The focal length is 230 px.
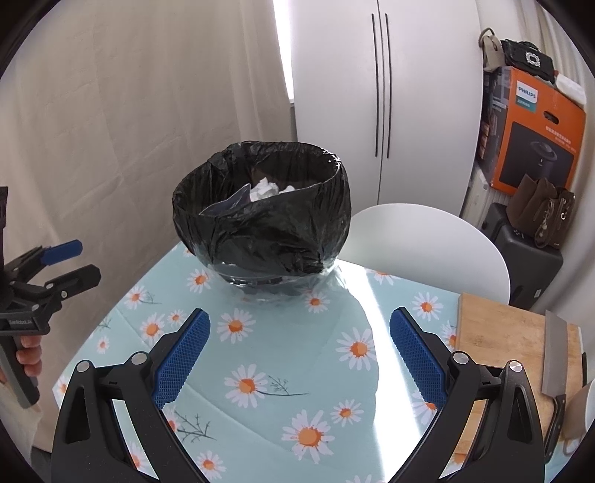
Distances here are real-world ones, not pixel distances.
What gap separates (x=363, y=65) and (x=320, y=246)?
1.06 m

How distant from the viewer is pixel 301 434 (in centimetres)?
20.0

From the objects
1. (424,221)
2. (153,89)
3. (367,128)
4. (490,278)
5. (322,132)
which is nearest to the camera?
(490,278)

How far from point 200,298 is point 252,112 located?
2.751 ft

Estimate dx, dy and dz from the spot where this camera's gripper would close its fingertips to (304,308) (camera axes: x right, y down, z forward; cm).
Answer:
(1.0, 5.8, 21.1)

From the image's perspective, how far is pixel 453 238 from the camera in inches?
14.22

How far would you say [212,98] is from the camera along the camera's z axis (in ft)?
2.17

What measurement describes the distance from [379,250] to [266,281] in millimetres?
249

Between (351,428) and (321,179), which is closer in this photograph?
(351,428)

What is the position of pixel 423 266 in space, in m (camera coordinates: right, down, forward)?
(0.240, 0.038, 0.387)

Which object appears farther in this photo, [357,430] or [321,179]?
[321,179]

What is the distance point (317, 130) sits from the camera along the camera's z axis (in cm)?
115.7

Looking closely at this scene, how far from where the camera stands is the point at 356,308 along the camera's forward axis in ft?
1.08

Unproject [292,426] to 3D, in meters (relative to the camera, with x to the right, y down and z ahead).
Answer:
(-0.005, 0.212, 0.208)

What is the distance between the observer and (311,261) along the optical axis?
0.26m

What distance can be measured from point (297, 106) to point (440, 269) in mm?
1142

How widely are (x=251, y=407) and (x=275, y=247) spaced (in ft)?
0.67

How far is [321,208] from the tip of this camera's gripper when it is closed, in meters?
0.14

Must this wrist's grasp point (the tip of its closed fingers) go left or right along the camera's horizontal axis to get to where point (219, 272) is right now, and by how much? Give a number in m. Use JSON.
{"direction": "left", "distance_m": 0.100}

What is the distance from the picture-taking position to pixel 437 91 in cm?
71.8

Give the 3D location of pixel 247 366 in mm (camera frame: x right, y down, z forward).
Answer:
(-68, 162, 275)

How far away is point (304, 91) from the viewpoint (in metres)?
1.03

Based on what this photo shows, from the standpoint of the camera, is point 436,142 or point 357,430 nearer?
point 357,430

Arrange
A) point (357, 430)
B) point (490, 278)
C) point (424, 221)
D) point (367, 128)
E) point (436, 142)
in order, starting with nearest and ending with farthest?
point (357, 430)
point (490, 278)
point (424, 221)
point (436, 142)
point (367, 128)

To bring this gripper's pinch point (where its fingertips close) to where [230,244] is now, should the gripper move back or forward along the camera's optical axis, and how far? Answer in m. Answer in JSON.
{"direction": "forward", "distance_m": 0.085}

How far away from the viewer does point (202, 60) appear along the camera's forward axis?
0.55 metres

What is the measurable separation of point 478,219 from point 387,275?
853 mm
